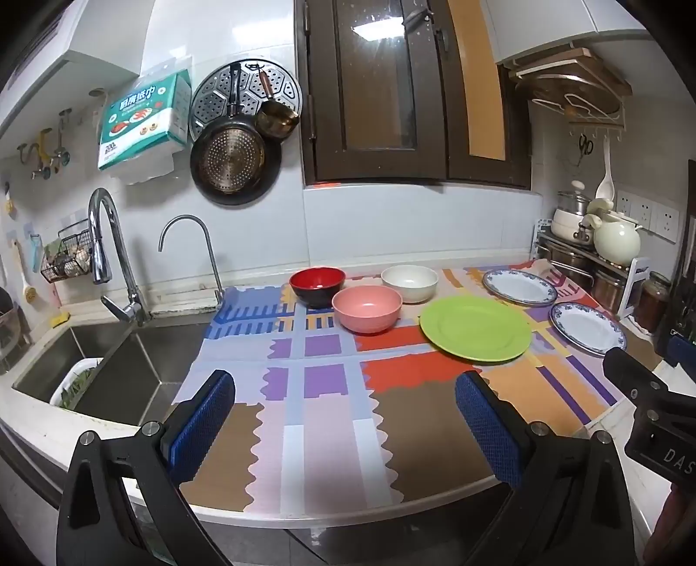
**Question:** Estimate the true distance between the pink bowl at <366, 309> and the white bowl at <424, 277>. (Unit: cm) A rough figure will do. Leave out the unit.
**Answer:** 18

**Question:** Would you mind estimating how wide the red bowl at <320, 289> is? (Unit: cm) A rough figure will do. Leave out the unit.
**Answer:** 10

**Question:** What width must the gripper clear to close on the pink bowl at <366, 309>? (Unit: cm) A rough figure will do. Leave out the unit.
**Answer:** 12

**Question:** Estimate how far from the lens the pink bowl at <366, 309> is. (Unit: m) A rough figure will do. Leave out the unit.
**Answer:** 0.52

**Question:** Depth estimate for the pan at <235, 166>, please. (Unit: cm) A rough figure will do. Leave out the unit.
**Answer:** 50

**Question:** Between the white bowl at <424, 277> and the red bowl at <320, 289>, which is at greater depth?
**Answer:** white bowl

